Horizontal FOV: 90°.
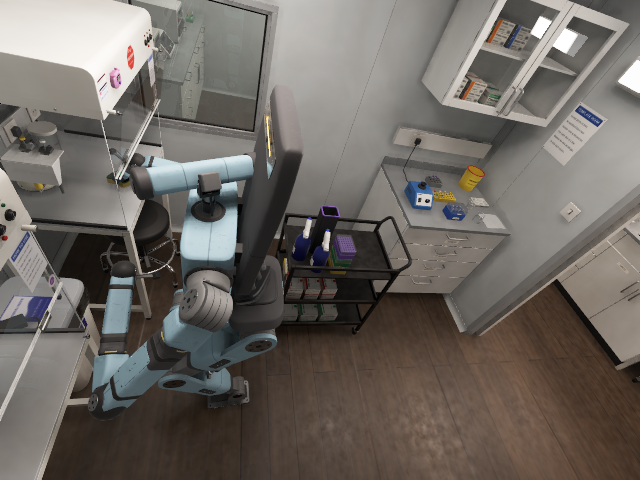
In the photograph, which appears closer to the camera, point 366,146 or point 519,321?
point 366,146

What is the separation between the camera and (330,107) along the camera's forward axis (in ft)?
6.556

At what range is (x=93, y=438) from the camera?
1557 mm

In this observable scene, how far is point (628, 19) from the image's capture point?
163.4 centimetres

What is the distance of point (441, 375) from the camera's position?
2.273 m

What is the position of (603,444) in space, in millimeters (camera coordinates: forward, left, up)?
(2232, -1989, -1435)

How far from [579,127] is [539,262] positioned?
817 mm

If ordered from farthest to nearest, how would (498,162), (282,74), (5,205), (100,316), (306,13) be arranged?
1. (498,162)
2. (100,316)
3. (282,74)
4. (306,13)
5. (5,205)

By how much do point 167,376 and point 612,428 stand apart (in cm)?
307.3

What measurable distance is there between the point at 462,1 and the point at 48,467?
9.863ft

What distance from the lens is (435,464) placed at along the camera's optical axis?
73.59 inches

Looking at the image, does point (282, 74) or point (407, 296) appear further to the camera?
point (407, 296)

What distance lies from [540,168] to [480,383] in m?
1.546

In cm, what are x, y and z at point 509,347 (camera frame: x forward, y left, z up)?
(260.4, -155.1, -88.0)

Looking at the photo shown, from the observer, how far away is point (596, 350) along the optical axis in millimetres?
2833

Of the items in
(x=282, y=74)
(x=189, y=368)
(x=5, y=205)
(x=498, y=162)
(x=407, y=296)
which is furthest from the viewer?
(x=407, y=296)

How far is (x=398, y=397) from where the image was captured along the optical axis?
2085 mm

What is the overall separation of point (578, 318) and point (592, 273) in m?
0.469

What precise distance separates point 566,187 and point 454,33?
1099mm

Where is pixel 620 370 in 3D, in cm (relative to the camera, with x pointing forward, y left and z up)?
(274.5, -259.3, -112.6)

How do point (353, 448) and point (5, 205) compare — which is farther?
point (353, 448)

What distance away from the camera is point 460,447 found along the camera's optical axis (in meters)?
1.971

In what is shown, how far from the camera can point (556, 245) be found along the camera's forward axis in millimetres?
1917
